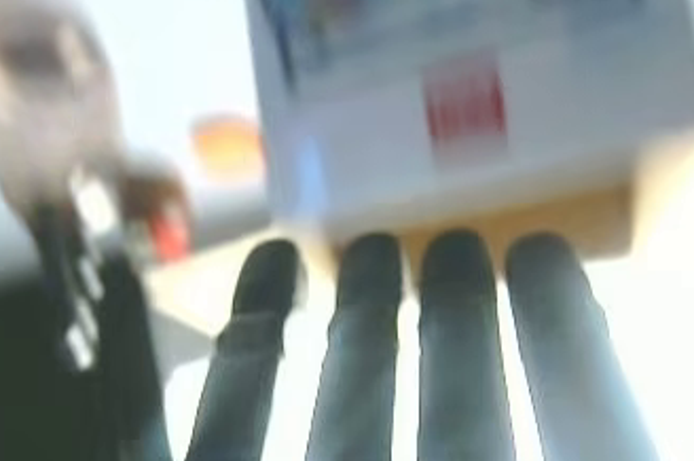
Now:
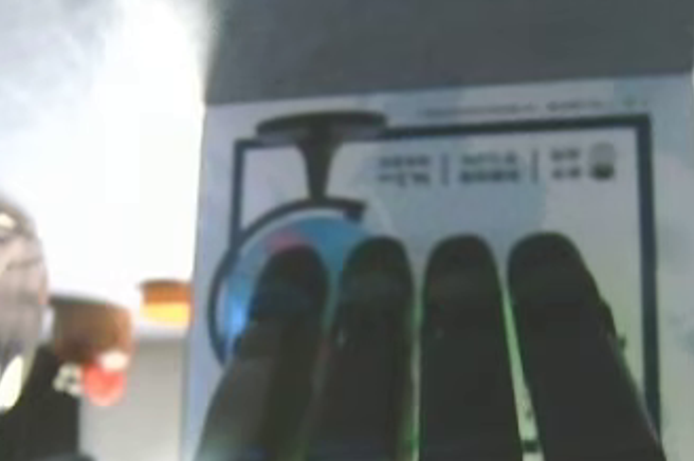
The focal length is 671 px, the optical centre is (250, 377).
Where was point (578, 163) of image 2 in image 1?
out of view
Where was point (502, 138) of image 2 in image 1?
out of view
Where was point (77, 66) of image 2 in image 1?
out of view
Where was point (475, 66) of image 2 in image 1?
out of view
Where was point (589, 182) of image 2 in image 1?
out of view
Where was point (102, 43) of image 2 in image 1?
out of view
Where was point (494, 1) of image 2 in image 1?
out of view
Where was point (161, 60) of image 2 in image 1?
out of view
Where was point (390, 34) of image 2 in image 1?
out of view
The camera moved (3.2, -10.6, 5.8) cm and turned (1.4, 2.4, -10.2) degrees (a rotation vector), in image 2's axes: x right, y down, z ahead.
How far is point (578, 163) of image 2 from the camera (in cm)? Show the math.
Same point in image 1: out of view, so can't triangulate
Depth by eye: about 18.1 cm
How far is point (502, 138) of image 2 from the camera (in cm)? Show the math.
Same point in image 1: out of view, so can't triangulate
Depth by eye: about 18.6 cm
